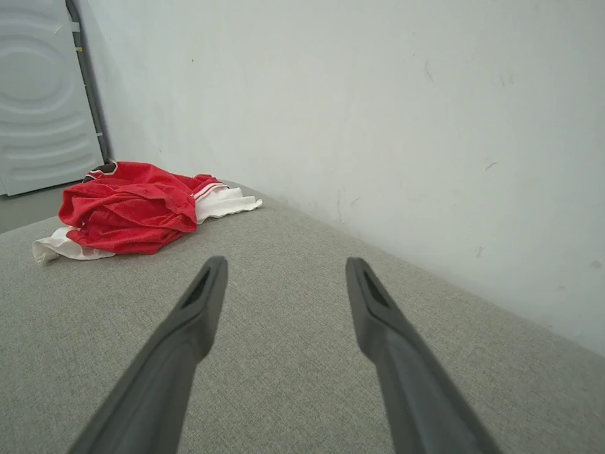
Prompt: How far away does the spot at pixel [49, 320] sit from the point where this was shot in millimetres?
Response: 283

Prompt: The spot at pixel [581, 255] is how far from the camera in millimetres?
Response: 386

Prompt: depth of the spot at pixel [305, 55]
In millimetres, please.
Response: 570

